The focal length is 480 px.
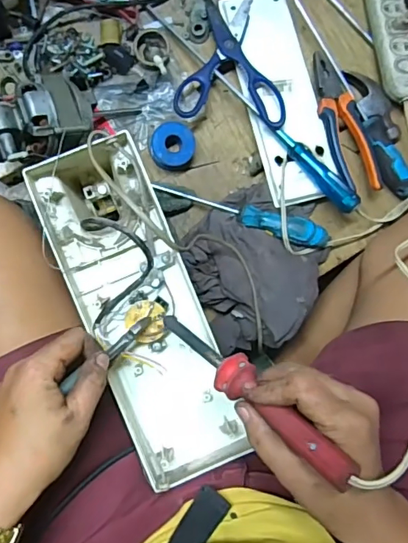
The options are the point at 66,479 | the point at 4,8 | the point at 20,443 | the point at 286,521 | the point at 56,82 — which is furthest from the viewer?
the point at 4,8

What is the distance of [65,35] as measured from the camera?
54.6 centimetres

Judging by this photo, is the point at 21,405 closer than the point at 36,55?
Yes

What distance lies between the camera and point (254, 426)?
1.040 feet

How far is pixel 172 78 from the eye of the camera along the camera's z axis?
0.599 meters

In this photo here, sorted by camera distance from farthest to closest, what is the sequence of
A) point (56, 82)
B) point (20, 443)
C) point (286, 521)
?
point (56, 82), point (286, 521), point (20, 443)

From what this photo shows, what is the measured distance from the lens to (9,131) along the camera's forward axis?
0.483 metres

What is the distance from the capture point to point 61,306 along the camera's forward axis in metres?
0.439

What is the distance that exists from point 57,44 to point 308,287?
1.354ft

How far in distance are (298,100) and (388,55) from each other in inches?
5.01

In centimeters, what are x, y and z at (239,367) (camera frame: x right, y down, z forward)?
(2.5, 6.7, 34.4)

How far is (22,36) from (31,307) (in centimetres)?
36.2

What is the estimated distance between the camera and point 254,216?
1.916 ft

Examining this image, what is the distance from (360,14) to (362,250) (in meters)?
0.325

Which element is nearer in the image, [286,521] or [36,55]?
[286,521]

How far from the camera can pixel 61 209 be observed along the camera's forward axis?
1.346 ft

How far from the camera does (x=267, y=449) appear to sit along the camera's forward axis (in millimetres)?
311

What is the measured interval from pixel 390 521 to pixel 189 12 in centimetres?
58.3

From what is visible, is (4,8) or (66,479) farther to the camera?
(4,8)

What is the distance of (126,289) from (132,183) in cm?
9.4

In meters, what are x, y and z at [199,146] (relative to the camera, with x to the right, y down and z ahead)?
(-0.007, -0.162, 0.608)

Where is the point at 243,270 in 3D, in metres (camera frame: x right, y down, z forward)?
(0.045, -0.002, 0.554)

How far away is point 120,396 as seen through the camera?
16.60 inches
